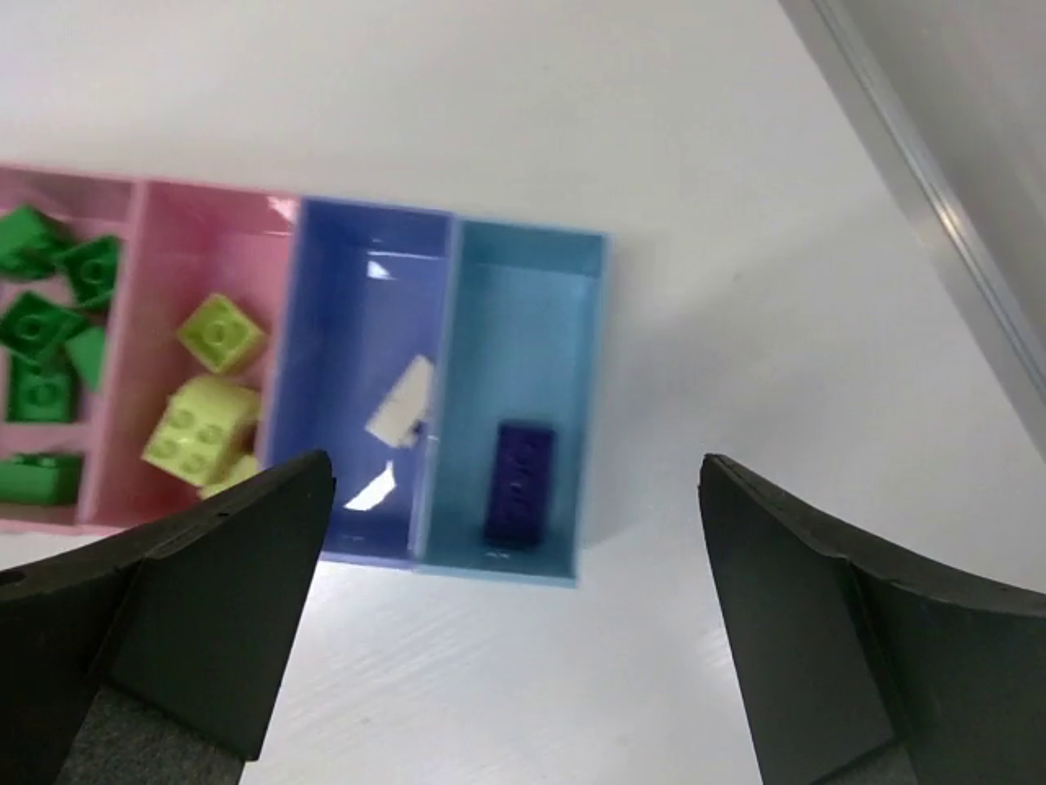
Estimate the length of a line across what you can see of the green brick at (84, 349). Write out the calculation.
Real size ~ 2.5 cm
Opposite edges: (82, 379), (86, 330)
Size in the image = sqrt((86 - 82)**2 + (379 - 330)**2) = 49 px
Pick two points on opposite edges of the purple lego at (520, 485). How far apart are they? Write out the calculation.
Real size ~ 3.0 cm
Opposite edges: (492, 481), (547, 489)
Size in the image = sqrt((547 - 492)**2 + (489 - 481)**2) = 56 px
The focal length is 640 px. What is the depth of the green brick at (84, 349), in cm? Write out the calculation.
Depth = focal length * real size / size in the image = 640 * 2.5 / 49 = 32.7 cm
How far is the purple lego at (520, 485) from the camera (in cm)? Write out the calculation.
Depth = focal length * real size / size in the image = 640 * 3.0 / 56 = 34.3 cm
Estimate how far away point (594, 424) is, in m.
0.369
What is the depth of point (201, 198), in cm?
31.5
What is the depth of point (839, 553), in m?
0.088
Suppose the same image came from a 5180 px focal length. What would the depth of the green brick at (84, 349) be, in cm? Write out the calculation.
Depth = focal length * real size / size in the image = 5180 * 2.5 / 49 = 264.3 cm
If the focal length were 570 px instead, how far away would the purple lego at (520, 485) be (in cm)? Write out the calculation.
Depth = focal length * real size / size in the image = 570 * 3.0 / 56 = 30.5 cm
